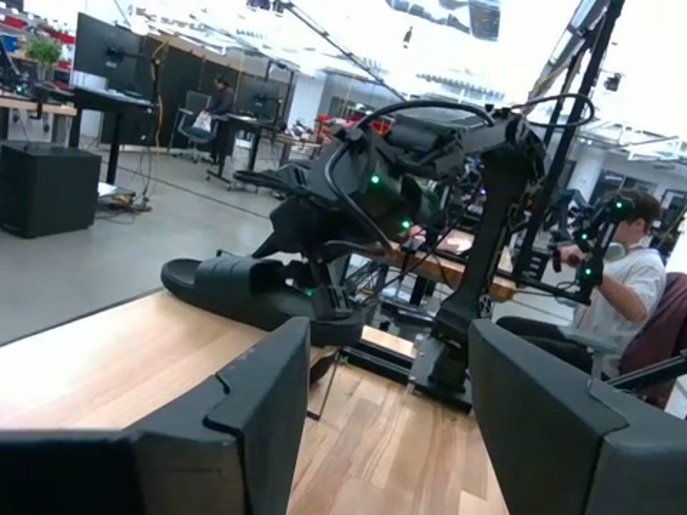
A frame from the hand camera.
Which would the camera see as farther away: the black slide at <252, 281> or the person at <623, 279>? The person is further away.
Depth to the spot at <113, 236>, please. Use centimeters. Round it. 345cm from the camera.
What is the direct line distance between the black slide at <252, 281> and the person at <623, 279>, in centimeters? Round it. That's roughly 185cm.
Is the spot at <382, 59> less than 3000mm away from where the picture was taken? no
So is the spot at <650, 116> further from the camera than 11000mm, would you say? no
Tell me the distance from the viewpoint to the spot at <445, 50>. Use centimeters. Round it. 481cm from the camera.
